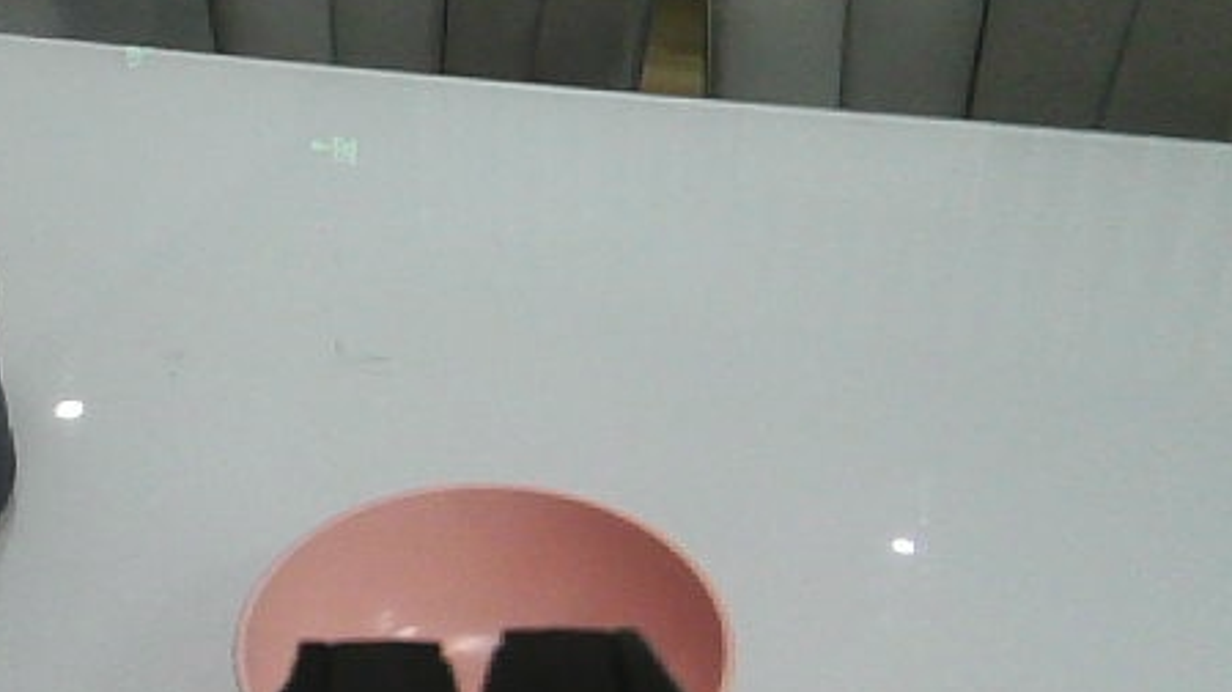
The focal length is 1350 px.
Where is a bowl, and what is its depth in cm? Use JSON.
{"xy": [451, 567], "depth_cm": 42.1}
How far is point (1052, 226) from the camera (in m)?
0.728
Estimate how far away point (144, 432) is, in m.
0.560
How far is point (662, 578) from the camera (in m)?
0.391
